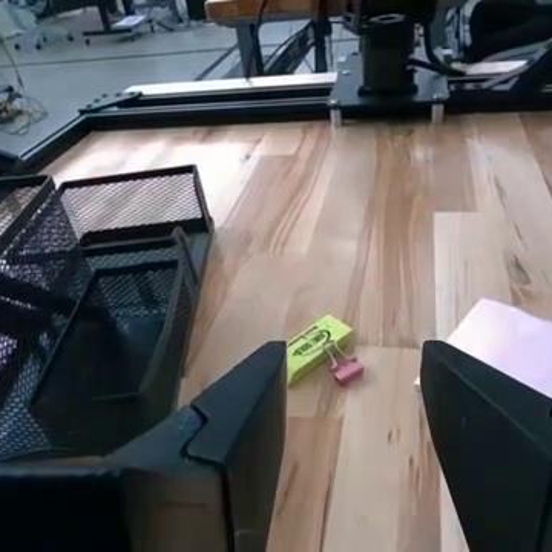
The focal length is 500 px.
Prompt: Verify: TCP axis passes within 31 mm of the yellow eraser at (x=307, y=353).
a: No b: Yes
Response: a: No

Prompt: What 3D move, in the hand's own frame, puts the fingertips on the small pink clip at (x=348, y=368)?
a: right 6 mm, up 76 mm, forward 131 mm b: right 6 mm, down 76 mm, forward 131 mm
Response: b: right 6 mm, down 76 mm, forward 131 mm

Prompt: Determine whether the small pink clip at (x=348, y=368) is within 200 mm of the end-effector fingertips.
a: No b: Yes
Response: b: Yes

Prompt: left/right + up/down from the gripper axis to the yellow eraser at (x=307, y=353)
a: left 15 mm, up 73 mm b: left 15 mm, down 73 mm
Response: b: left 15 mm, down 73 mm

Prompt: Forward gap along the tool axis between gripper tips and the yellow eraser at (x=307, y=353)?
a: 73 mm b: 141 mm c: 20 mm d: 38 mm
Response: b: 141 mm

